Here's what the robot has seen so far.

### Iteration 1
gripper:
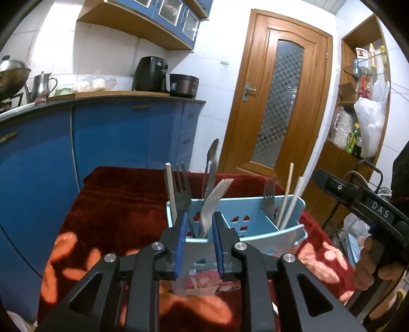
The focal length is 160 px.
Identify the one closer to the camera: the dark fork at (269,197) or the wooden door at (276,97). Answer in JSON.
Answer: {"answer": "dark fork"}

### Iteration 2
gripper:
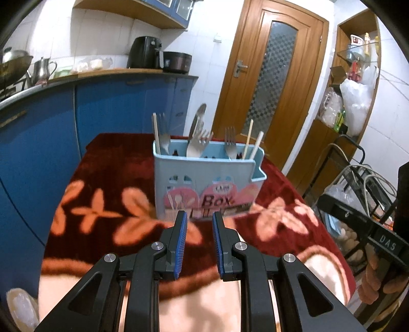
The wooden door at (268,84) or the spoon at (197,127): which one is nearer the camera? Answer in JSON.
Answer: {"answer": "spoon"}
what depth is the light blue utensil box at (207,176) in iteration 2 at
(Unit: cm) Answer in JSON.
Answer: {"answer_cm": 21.5}

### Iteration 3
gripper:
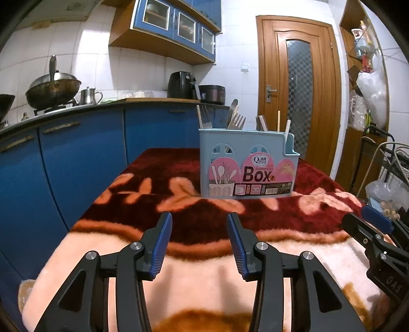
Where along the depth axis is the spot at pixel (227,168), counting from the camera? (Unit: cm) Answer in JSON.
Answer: {"answer_cm": 25.1}
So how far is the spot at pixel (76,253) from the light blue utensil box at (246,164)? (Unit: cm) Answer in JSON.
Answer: {"answer_cm": 27.9}
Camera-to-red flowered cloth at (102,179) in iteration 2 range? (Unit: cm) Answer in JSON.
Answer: {"answer_cm": 28.3}
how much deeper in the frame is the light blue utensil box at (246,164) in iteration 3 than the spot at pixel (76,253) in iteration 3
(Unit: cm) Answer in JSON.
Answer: {"answer_cm": 11.8}
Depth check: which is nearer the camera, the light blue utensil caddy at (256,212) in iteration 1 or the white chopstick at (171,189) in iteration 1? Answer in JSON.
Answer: {"answer": "white chopstick"}
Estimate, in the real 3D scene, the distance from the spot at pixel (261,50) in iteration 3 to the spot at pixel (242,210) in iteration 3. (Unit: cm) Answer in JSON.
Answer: {"answer_cm": 169.0}
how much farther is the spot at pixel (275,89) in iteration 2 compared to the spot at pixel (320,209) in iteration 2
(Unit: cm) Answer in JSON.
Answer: {"answer_cm": 106.5}
